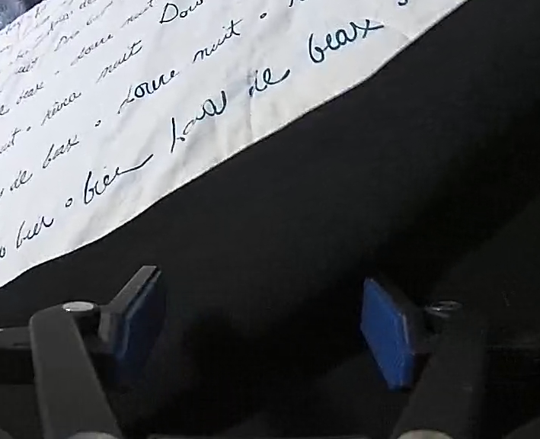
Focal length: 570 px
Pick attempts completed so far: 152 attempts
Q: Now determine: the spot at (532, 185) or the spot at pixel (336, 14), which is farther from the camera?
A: The spot at pixel (336, 14)
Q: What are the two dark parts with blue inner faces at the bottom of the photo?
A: The gripper's fingers
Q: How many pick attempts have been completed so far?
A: A total of 152 pick attempts have been completed so far.
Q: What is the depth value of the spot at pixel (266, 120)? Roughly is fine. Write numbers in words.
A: Two hundred fifty-six millimetres
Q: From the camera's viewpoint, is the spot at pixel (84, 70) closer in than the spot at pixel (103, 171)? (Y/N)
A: N
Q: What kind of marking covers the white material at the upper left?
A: It is covered with lines of dark cursive handwriting.
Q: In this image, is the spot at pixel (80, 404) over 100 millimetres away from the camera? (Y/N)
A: N
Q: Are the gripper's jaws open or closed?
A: The gripper's jaws are open.
